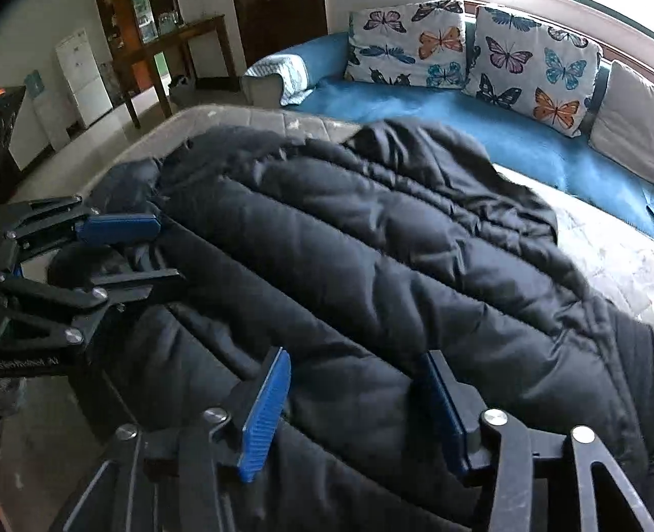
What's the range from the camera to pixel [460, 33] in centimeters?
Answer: 106.8
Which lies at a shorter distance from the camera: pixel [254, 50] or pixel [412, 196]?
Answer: pixel [412, 196]
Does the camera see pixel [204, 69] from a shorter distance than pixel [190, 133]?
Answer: No.
